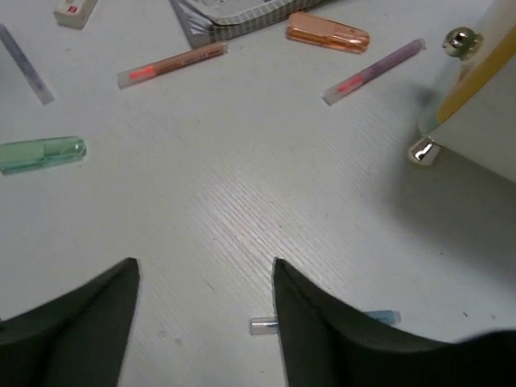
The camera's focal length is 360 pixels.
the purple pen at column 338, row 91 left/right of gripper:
right
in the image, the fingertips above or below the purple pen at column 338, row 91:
below
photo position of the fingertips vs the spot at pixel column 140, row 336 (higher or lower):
higher
